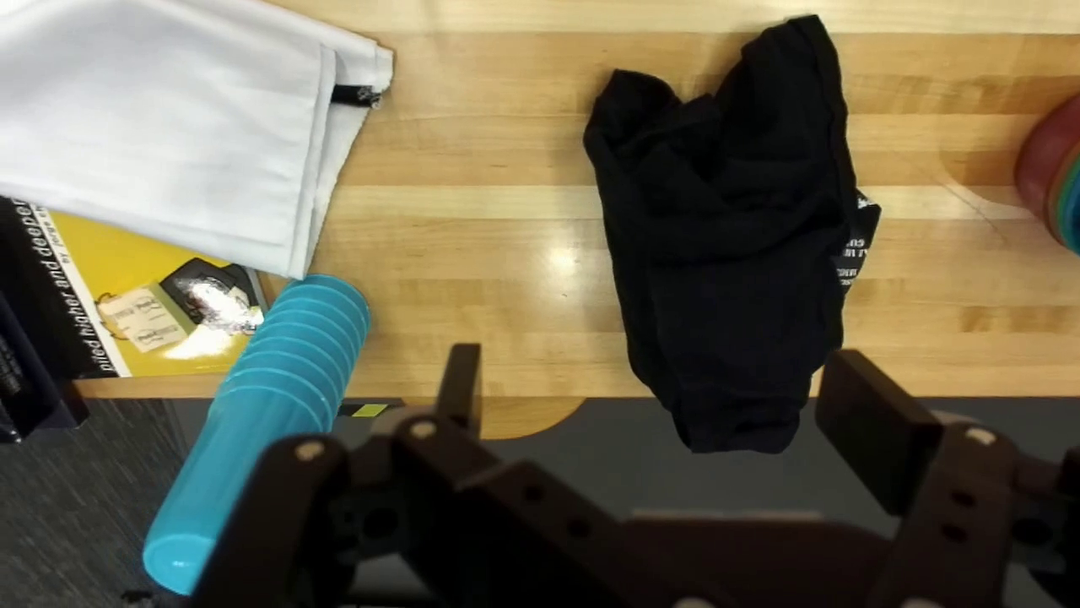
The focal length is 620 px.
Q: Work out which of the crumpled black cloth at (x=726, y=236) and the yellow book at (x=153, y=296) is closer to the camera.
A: the crumpled black cloth
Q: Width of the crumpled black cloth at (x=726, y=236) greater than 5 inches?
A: yes
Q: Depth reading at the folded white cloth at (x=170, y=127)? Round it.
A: 16 inches
